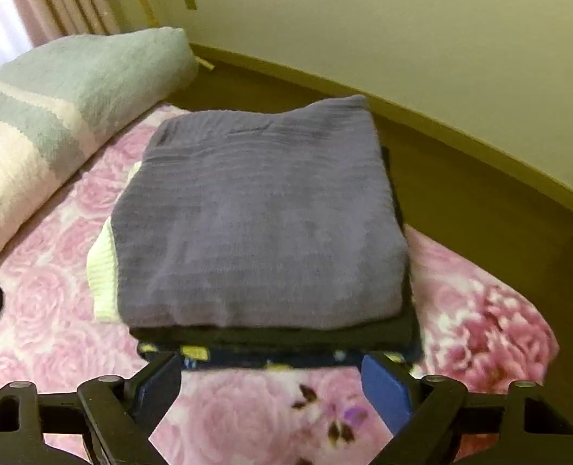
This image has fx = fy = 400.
From where this photo was taken, how far away is point (236, 49) in cm? Leave out the unit.
Answer:
162.7
Need depth of point (262, 360) from the camera. Give it in cm. Leave out the unit.
Answer:
38.8
Checking: how far is point (531, 29) from my camera right now in cm? Leave out the unit.
Answer:
80.6
Which one's nearer, point (414, 284) or point (158, 304)?
Answer:
point (158, 304)
What's the camera depth reading for point (39, 322) in cm? Leave out the unit.
Answer:
50.2
How far back from the lens is point (458, 298) in cm? Leave out the unit.
Answer:
42.2
